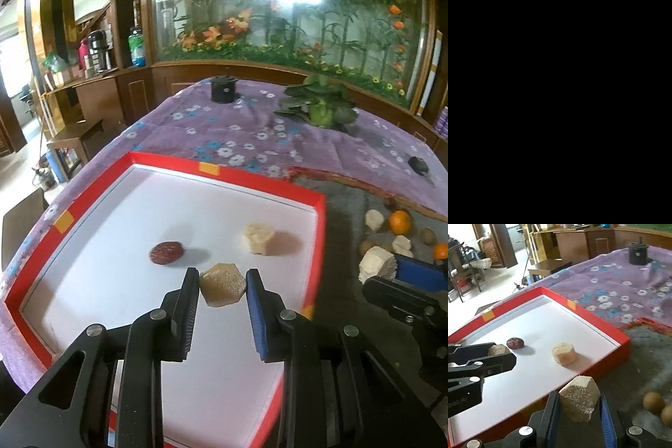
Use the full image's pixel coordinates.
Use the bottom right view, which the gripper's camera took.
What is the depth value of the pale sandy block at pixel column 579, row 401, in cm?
11.3 cm
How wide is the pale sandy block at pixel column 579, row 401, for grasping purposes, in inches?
1.1 in
